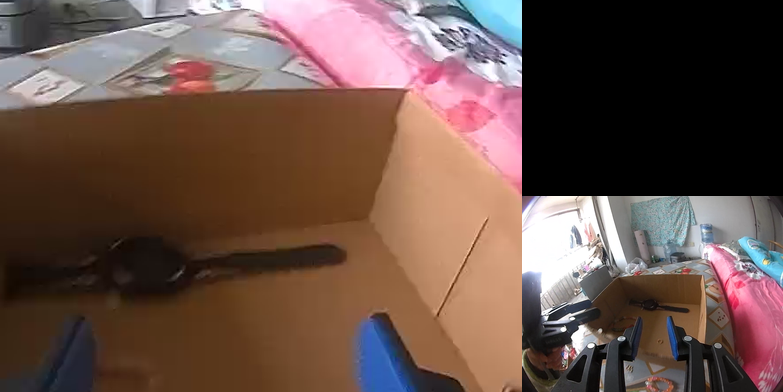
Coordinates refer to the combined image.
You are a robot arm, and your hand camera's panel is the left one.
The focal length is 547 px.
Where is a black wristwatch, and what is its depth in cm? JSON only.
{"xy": [170, 264], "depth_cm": 33.2}
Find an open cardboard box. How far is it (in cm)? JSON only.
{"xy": [166, 149], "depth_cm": 31.7}
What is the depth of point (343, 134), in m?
0.349
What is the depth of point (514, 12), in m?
0.669
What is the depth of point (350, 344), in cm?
31.2
